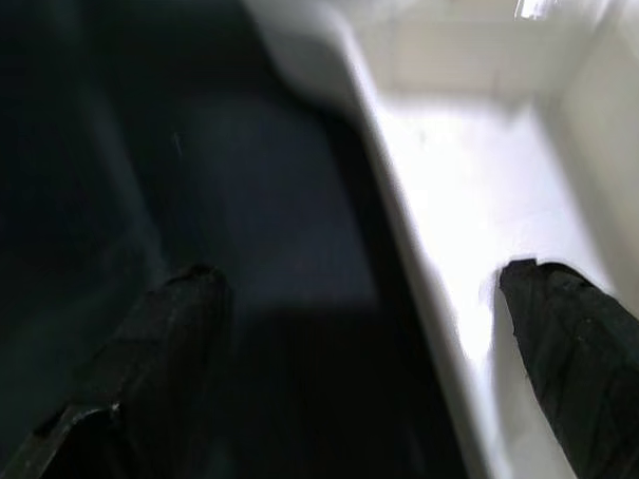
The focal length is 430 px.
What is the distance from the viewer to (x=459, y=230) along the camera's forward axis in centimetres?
13.9

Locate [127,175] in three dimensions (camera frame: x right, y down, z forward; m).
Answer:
(-0.067, -0.022, 0.148)

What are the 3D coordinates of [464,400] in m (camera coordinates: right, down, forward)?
(0.028, 0.031, 0.081)

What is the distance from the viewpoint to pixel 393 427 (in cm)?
11.9

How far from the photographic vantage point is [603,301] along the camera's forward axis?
0.240 feet

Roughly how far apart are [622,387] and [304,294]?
8.8cm

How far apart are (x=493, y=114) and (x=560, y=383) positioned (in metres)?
0.091

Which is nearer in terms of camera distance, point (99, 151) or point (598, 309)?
point (598, 309)

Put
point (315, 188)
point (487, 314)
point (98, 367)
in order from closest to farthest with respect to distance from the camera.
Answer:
point (98, 367)
point (487, 314)
point (315, 188)

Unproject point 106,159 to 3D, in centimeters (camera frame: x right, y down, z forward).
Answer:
(-7.5, -2.8, 15.0)

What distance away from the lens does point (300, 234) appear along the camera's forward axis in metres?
0.143

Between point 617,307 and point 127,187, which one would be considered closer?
point 617,307

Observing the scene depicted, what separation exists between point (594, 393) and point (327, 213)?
0.089 m

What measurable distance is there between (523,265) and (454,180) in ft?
0.190

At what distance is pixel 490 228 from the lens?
142 millimetres

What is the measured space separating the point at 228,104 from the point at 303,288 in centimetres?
7.4

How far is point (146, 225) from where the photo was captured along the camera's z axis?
14.2 centimetres

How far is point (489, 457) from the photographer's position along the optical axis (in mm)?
75

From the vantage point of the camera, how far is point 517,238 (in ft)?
0.464

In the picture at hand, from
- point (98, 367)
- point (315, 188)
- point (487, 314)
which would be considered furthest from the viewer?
point (315, 188)

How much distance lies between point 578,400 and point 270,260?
0.307 feet

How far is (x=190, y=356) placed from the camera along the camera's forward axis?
3.05 inches
